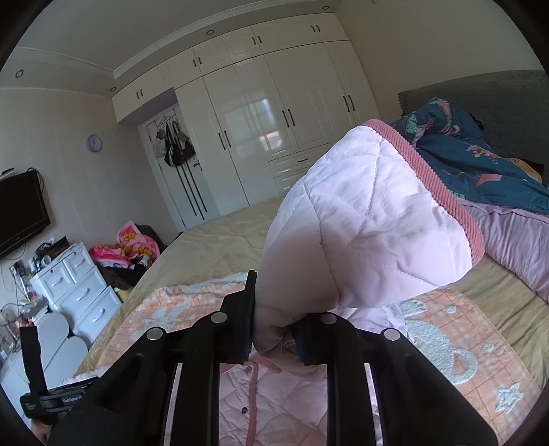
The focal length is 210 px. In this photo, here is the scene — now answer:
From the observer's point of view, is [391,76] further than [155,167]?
No

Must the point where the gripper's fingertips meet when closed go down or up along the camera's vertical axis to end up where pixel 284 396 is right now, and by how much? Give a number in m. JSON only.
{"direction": "down", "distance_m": 0.252}

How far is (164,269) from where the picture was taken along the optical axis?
1.009 m

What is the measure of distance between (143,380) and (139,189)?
314.6 centimetres

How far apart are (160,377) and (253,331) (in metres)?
0.045

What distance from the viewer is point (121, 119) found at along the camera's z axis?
2.130 metres

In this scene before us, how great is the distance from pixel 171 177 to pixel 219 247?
253.1 centimetres

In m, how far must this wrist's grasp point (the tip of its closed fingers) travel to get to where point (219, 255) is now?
0.878

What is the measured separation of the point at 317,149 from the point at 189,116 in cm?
163.7

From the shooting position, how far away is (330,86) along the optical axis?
2.096 m

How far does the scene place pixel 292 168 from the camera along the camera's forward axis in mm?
2472

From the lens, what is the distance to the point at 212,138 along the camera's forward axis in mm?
2331

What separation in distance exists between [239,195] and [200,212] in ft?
3.232

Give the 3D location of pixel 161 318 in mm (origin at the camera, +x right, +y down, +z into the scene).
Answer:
(-384, 321, 596)

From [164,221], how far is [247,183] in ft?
5.003

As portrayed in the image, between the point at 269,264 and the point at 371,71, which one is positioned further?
the point at 371,71

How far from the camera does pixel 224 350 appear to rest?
0.207ft

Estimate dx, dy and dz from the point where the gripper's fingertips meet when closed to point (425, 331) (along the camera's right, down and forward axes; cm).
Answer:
(29.1, 16.9, 15.7)

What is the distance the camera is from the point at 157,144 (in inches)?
108.49

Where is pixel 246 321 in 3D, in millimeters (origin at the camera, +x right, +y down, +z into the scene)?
(-10, 37, 75)

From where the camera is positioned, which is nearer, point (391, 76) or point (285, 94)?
point (391, 76)

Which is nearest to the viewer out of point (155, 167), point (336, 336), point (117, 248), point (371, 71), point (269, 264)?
point (336, 336)

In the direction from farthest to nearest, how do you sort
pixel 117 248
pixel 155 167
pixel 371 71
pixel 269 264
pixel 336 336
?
pixel 155 167 > pixel 371 71 > pixel 117 248 > pixel 269 264 > pixel 336 336

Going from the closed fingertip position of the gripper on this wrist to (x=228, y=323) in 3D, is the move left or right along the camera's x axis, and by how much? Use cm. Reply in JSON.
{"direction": "left", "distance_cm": 1.8}

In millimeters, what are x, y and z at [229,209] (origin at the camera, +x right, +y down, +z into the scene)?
(-555, -202, 2647)

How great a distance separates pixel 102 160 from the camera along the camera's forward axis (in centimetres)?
183.2

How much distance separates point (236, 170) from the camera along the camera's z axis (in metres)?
2.481
